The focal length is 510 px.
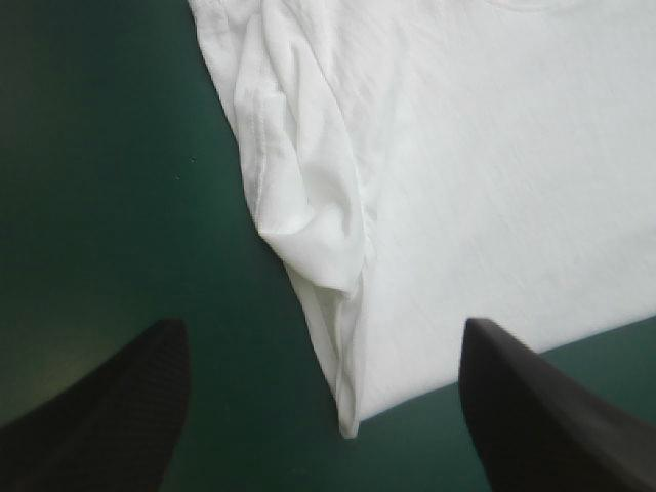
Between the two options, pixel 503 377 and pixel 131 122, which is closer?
pixel 503 377

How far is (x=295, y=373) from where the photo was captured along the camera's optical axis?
0.939 feet

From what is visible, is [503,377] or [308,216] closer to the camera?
[503,377]

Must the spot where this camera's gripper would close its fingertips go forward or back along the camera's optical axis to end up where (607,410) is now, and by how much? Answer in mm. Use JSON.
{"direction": "back", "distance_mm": 41}

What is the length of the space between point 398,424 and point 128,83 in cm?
25.4

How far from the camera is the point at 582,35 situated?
330 mm

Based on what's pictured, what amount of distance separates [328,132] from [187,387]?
0.709 ft

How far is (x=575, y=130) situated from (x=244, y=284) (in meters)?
0.23

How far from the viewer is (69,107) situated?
0.30 metres

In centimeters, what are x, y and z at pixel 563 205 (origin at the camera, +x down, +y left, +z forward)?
(-0.9, -14.6, 31.1)

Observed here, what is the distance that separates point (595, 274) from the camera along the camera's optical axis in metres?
0.30

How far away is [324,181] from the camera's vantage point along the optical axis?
30.5 centimetres

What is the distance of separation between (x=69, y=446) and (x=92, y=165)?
25.9 cm

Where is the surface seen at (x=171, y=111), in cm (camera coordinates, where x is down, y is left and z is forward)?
(-6.6, 9.2, 30.7)

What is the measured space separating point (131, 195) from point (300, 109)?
11.3 cm

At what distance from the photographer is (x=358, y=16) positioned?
0.32 metres

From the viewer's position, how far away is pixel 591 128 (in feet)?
1.05

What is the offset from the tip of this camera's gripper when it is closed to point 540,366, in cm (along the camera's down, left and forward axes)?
(-0.5, -3.8, -2.7)

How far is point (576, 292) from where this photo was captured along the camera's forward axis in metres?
0.30

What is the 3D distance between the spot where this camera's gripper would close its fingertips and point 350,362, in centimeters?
16.8

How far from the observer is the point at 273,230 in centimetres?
28.8

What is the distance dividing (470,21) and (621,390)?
0.24 metres

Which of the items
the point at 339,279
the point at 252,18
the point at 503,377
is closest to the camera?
the point at 503,377

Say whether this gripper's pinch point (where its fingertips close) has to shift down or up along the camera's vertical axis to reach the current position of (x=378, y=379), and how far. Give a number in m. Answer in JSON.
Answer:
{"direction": "down", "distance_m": 0.059}

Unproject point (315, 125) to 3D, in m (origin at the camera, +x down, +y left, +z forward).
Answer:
(-0.059, 0.005, 0.310)

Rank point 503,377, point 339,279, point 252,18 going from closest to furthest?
point 503,377, point 339,279, point 252,18
